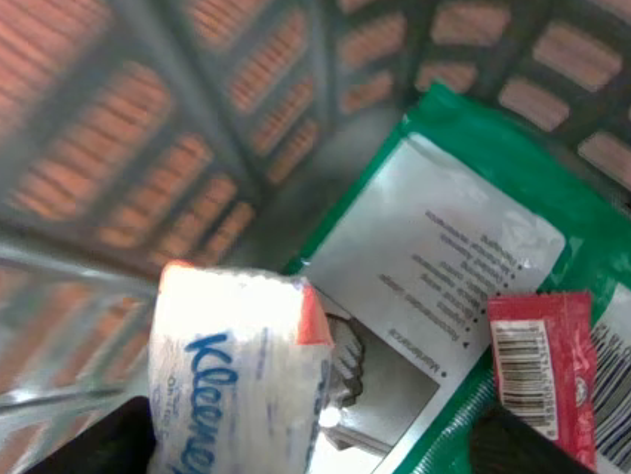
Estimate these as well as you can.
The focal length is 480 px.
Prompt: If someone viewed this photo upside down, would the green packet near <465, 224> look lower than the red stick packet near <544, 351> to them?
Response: yes

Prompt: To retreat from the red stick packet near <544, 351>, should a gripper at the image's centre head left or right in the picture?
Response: left

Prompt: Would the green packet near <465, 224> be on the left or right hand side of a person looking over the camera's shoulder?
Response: right

